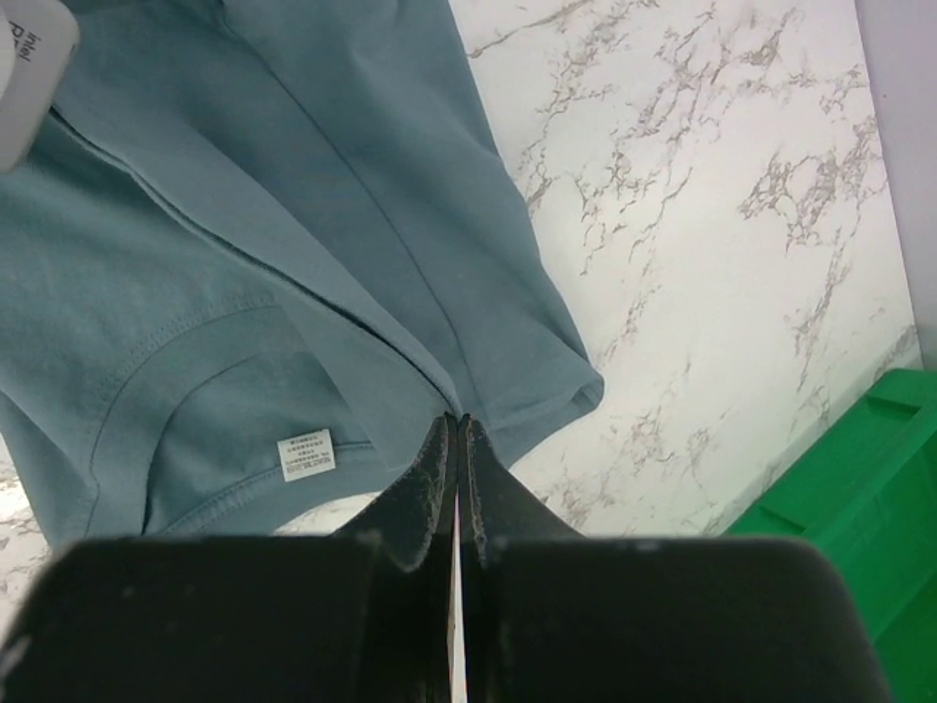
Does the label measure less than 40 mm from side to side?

yes

